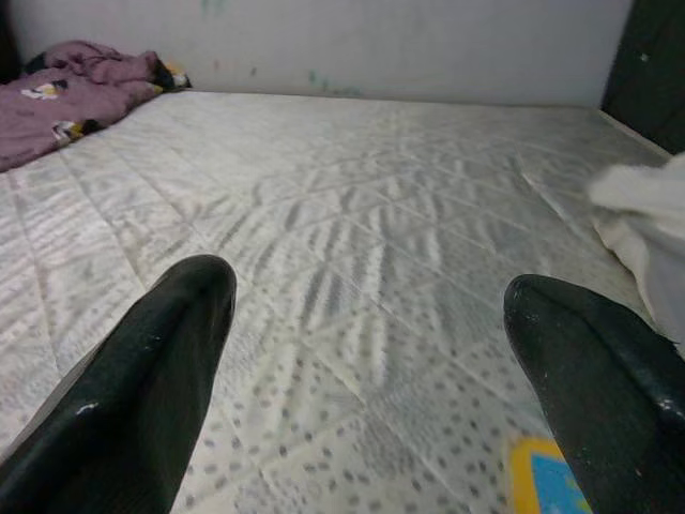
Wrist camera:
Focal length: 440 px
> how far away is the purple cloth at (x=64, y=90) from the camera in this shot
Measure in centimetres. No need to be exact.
118
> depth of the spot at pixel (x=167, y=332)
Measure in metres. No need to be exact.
0.07
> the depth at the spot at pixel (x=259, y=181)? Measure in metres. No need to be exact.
0.76
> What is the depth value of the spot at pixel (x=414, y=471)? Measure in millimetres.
315
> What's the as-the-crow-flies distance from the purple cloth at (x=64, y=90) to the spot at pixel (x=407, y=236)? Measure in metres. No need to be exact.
1.12
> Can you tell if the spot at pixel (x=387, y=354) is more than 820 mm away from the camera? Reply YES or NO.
NO
